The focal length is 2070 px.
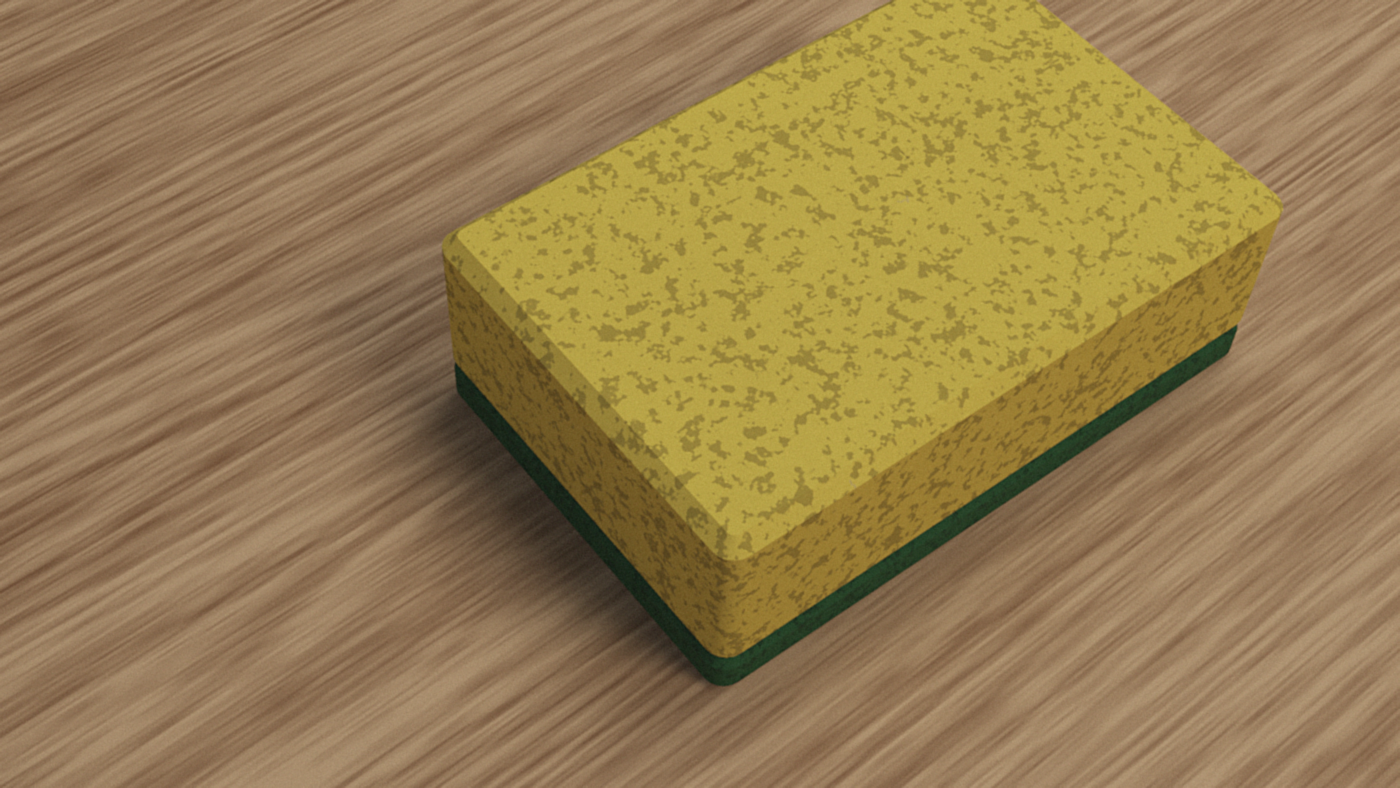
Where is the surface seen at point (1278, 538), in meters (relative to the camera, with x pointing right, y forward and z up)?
(0.075, 0.267, -0.019)

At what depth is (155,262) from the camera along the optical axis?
0.949ft

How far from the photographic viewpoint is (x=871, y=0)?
32.7 cm

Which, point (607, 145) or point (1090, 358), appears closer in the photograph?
point (1090, 358)

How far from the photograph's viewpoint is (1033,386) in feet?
0.812

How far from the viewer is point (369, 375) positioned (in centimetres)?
27.9

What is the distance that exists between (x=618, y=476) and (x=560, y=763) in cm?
3.5

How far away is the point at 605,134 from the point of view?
307mm

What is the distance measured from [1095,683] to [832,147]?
0.075 m

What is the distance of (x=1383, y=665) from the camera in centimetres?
25.6

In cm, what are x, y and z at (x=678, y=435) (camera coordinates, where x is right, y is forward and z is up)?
(-0.2, 23.5, -0.5)

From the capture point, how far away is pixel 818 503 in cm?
23.2

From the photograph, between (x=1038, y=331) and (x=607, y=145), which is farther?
(x=607, y=145)

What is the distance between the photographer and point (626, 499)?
0.243 meters

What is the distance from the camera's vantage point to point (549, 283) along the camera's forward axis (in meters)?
0.248

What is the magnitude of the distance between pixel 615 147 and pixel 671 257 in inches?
0.80

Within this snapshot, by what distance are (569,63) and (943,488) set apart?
0.336 ft

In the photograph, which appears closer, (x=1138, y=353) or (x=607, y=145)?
(x=1138, y=353)

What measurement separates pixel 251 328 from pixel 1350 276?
15.5 cm

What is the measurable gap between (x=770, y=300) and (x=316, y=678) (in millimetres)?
71

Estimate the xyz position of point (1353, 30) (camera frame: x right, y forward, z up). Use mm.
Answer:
(103, 326, 57)
